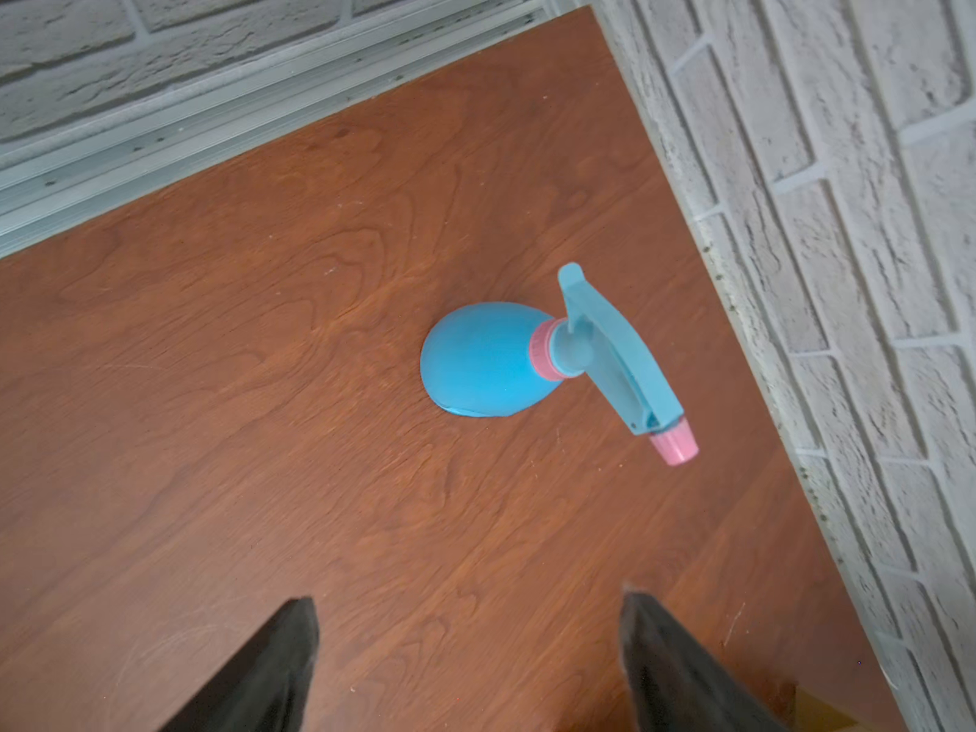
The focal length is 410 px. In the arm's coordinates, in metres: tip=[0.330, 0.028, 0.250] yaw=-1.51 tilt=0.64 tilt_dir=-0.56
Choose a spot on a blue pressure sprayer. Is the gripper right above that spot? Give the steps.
Blue pressure sprayer: at (499, 354)
Going straight down, the gripper lands at: (349, 461)
Offset right in the picture: about 0.070 m
Offset up in the picture: about 0.068 m
Picture right, in the arm's axes = (cos(yaw), sin(yaw)) = (cos(-1.51), sin(-1.51)) = (0.061, -0.998)
Picture up, in the arm's axes = (-sin(yaw), cos(yaw)) = (0.998, 0.061)
Move = offset right * picture right + offset up * picture up = 0.070 * (0.061, -0.998) + 0.068 * (0.998, 0.061) = (0.072, -0.066) m
New position = tip + move = (0.330, 0.028) + (0.072, -0.066) = (0.402, -0.038) m
Length of the move = sqrt(0.072^2 + (-0.066)^2) = 0.098 m
Lined up (within 0.02 m)? 0.098 >= 0.02, so no
